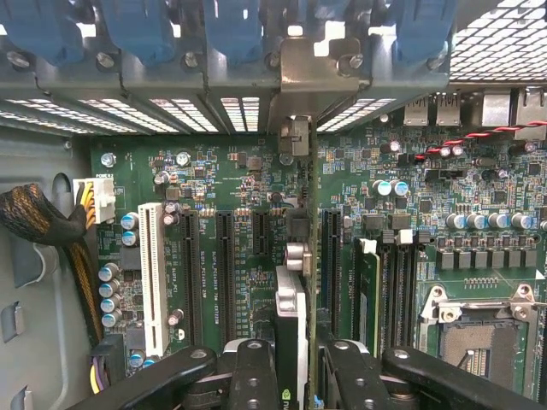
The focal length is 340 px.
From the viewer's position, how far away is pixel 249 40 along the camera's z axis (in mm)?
74

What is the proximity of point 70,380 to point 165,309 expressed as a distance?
6.0cm

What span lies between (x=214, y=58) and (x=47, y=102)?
0.05 metres

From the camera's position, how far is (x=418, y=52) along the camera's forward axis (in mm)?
78

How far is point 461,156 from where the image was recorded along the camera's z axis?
0.20 meters

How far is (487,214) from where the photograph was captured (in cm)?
20.3

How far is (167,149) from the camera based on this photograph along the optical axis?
0.628 ft

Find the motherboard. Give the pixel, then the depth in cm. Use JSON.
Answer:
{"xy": [214, 179], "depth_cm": 19.4}

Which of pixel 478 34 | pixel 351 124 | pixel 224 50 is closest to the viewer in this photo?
pixel 224 50

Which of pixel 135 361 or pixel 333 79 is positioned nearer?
pixel 333 79

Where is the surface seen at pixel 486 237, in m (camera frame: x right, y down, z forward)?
(0.132, 0.017, 0.205)

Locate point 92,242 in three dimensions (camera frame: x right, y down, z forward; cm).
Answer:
(-10.3, 1.9, 19.2)

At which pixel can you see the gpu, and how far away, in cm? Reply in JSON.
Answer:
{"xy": [293, 303], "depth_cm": 12.2}

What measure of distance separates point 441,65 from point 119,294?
19.5 cm

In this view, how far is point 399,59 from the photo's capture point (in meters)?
0.08

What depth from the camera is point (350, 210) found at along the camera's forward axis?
0.20 meters

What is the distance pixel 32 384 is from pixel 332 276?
157 millimetres

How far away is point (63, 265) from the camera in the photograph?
0.575ft

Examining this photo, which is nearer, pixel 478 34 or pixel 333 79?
pixel 333 79
